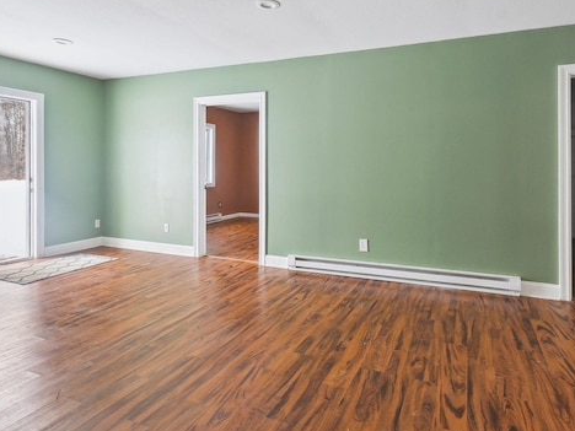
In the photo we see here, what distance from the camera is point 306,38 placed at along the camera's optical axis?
13.2ft

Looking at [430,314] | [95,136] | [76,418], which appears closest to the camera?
[76,418]

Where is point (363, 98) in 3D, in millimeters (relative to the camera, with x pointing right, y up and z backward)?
(822, 1265, -4372)

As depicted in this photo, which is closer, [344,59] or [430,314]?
[430,314]

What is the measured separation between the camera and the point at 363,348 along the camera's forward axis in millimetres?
2688

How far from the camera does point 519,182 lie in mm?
3737

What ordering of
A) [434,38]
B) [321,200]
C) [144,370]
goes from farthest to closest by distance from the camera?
[321,200], [434,38], [144,370]

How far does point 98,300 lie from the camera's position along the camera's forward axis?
3786mm

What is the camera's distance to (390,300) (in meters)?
3.68

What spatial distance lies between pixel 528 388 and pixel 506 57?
2.99 m

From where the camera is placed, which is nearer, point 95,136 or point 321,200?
point 321,200

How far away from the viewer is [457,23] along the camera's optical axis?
11.5 feet

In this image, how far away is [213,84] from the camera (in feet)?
17.5

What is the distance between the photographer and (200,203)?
5.59m

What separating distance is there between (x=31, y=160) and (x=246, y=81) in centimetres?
297

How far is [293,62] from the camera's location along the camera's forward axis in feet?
15.6

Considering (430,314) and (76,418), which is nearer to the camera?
(76,418)

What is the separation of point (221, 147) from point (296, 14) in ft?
19.9

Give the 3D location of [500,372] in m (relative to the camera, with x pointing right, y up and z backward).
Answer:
(1.23, -0.90, -2.30)

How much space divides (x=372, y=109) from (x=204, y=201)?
2.59m

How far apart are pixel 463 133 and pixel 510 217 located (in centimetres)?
93

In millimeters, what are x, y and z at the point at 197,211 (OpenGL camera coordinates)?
(-1212, 52, -5586)

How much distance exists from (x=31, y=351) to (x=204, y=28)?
2973 mm
